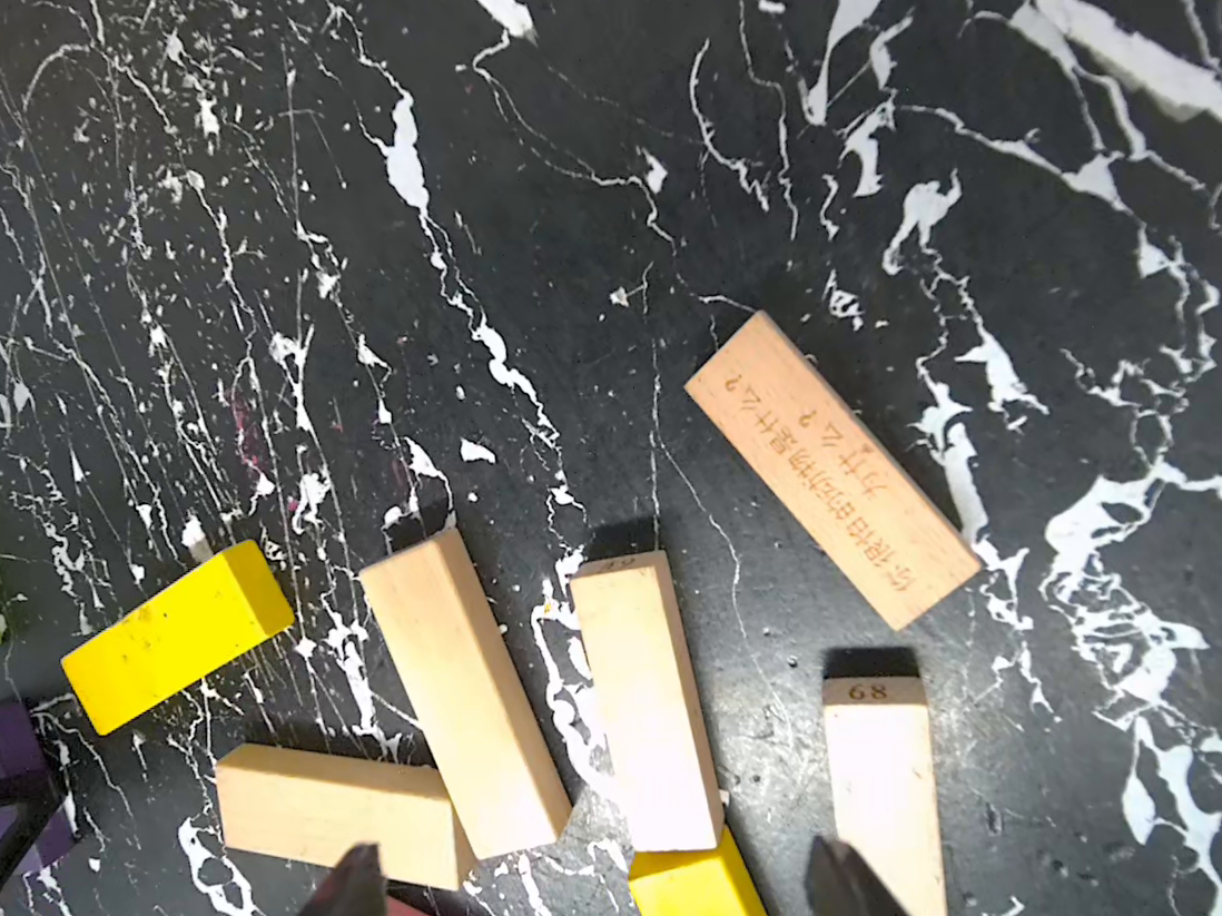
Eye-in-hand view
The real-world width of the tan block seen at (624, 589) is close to 2.7 cm.
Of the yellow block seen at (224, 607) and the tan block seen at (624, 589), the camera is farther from the yellow block.
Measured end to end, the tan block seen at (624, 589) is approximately 7.8 cm.
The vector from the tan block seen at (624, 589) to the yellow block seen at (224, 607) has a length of 13.4 cm.
